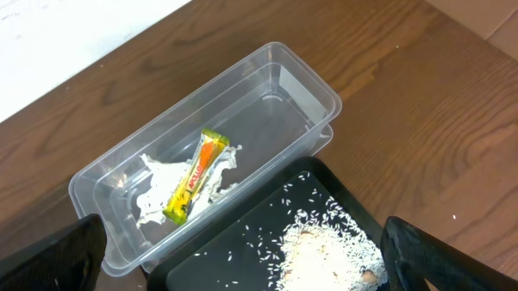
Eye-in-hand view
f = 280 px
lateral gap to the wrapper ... Left by 6.4 centimetres
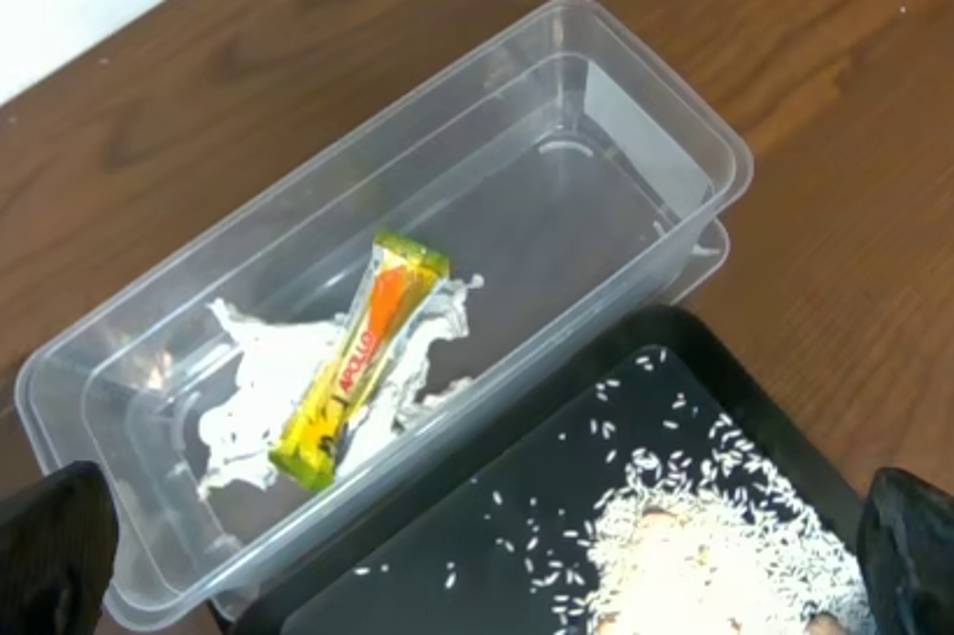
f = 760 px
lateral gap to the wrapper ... Left by 6.2 centimetres
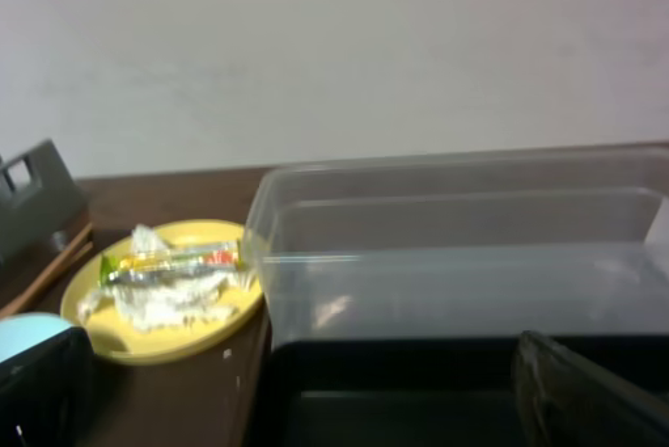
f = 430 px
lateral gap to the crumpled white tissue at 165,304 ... Left by 11.3 centimetres
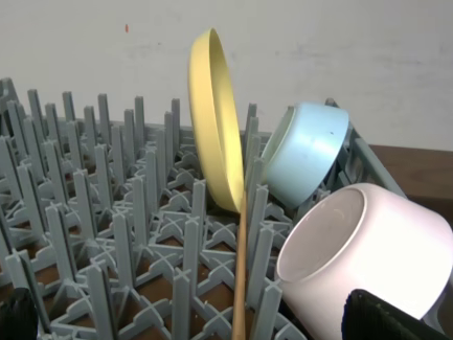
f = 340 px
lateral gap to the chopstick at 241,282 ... Right by 4.5 centimetres
